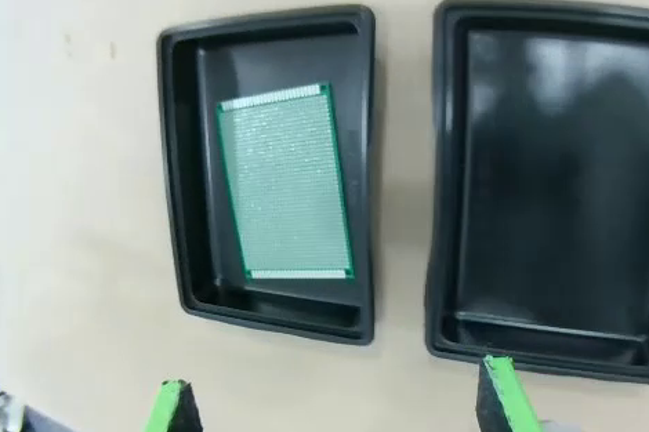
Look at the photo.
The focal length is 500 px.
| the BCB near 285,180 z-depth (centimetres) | 30.6 |
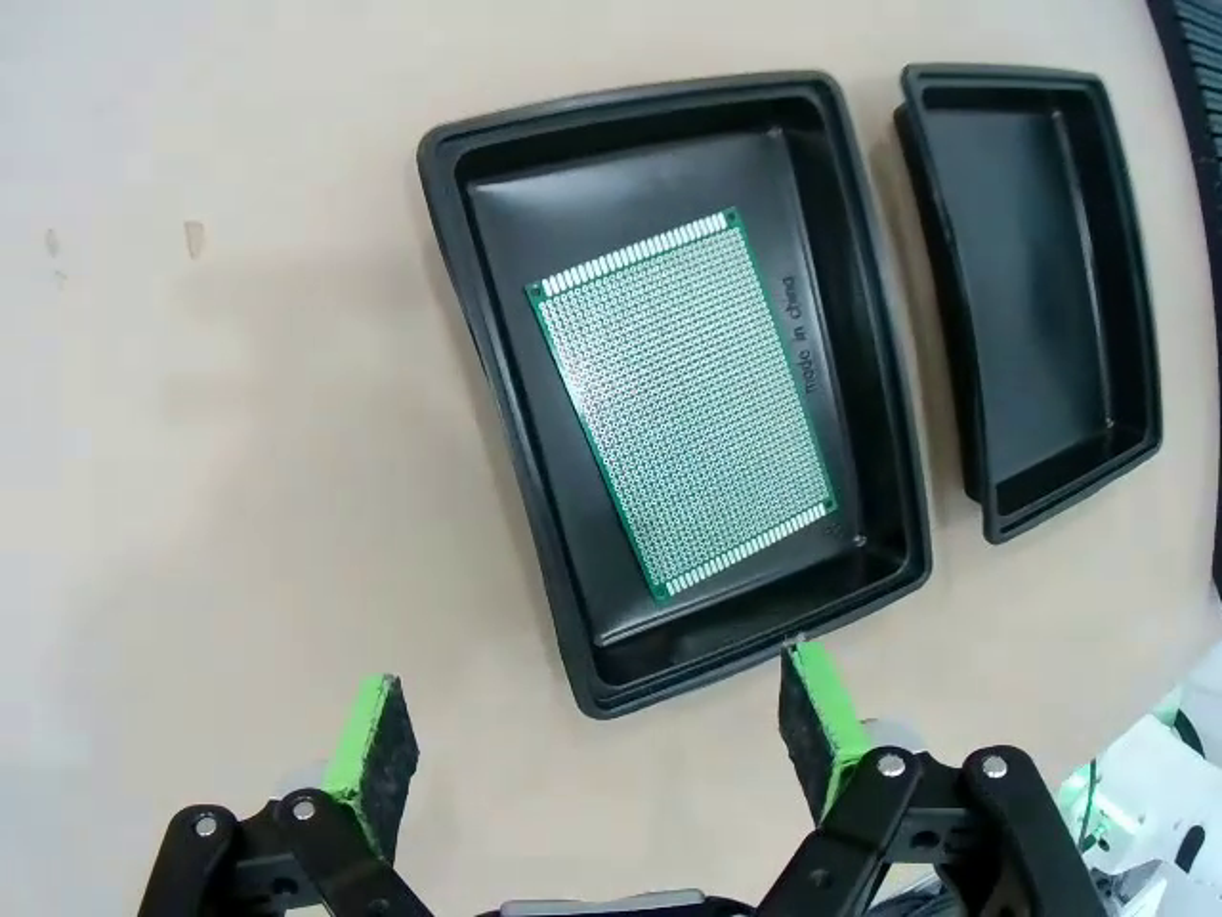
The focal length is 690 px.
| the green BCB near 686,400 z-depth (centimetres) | 23.5 |
